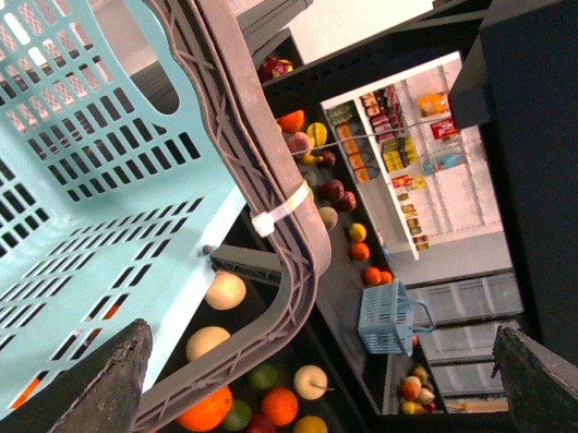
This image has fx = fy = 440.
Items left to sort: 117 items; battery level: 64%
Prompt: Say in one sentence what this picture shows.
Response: It shows a close view of a slotted pale teal basket in a shop-like space with colourful fruits and shelves of packaged items.

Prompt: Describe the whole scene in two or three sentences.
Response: A large pale teal basket with slotted sides and a brownish rim fills the left of the view, with dark gripper fingers at the lower edges. Around and beyond it are round fruits in red, orange, yellow and green on dark surfaces, along with a smaller pale blue basket. Further back, white shelves hold colourful packaged goods.

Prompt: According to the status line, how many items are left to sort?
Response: 117 items

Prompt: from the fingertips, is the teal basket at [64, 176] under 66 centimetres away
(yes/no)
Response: Yes

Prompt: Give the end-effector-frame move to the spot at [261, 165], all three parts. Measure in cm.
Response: 1.7 centimetres to the left, then 1.0 centimetres up, then 8.8 centimetres forward

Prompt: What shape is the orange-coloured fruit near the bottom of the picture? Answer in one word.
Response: Round

